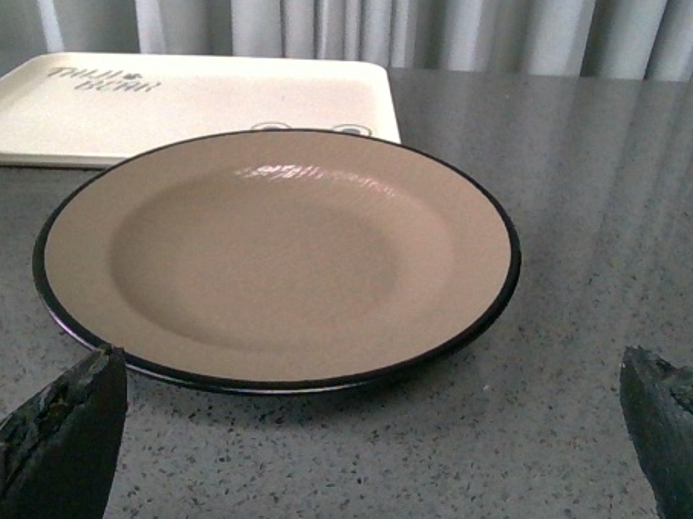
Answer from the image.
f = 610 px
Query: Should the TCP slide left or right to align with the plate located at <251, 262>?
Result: Left
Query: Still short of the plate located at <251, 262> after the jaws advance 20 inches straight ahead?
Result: Nope
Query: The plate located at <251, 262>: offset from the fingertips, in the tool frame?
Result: 1.6 inches to the left, then 4.3 inches down, then 7.7 inches forward
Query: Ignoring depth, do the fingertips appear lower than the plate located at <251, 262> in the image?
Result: Yep
